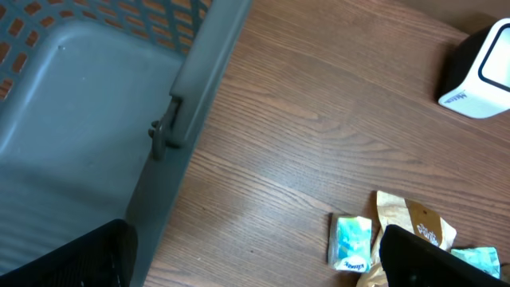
gripper approach distance the grey basket at pixel x=114, y=63:
11.5 inches
the grey basket at pixel x=114, y=63 L-R distance from jaws:
left 7.6 inches
the teal packet at pixel x=351, y=228 left or right of hand:
right
Up/down to aim the fingers at the grey basket at pixel x=114, y=63 (camera frame):
up
the teal packet at pixel x=351, y=228 observed depth:
14.0 inches
